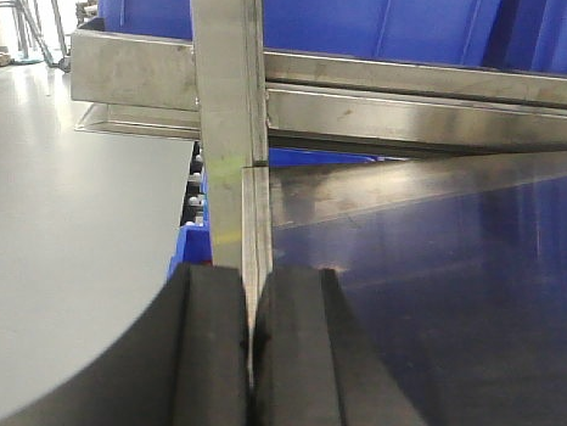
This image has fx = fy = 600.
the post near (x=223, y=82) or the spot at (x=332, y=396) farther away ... post near (x=223, y=82)
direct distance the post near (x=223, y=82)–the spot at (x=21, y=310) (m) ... 1.22
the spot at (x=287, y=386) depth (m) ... 0.08
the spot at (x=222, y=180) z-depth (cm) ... 58
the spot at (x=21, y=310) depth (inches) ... 60
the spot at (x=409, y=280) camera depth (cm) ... 39
